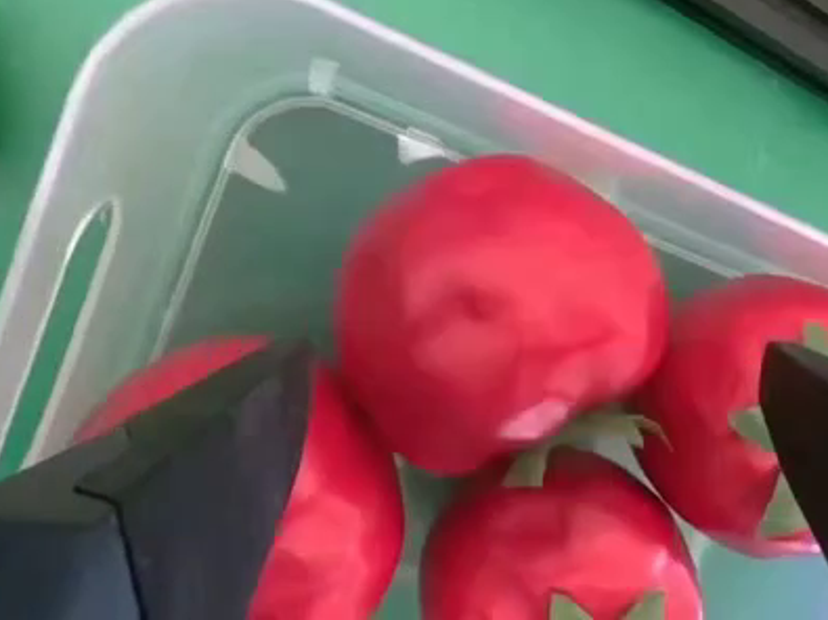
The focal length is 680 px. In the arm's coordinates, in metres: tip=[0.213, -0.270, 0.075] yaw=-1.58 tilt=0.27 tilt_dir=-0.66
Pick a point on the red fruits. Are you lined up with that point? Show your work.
Red fruits: at (497, 319)
Spot straight below the gripper: (528, 347)
Offset right in the image ≈ -0.005 m
Offset up in the image ≈ 0.005 m
Image right, in the arm's axes = (cos(yaw), sin(yaw)) = (cos(-1.58), sin(-1.58)) = (-0.009, -1.000)
Image up, in the arm's axes = (-sin(yaw), cos(yaw)) = (1.000, -0.009)
Move = offset right · image right + offset up · image up = -0.005 · (-0.009, -1.000) + 0.005 · (1.000, -0.009) = (0.005, 0.005) m
Goal = tip + move = (0.213, -0.270) + (0.005, 0.005) = (0.218, -0.265) m
Length of the move = √(0.005² + 0.005²) = 0.007 m
Lined up (within 0.02 m)? 0.007 < 0.02, so yes
